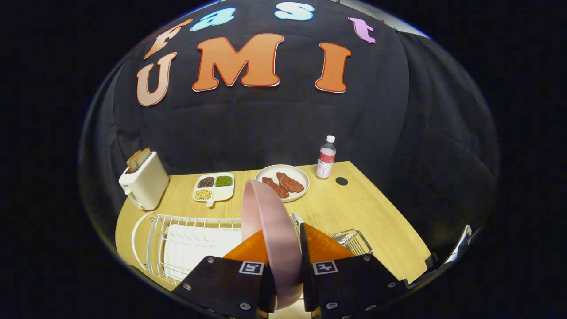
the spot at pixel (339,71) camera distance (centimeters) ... 46.0
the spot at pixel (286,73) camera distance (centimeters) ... 44.2
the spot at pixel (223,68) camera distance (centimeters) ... 37.2
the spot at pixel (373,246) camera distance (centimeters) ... 28.2
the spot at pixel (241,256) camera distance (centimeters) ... 7.8
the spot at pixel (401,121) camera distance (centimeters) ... 59.3
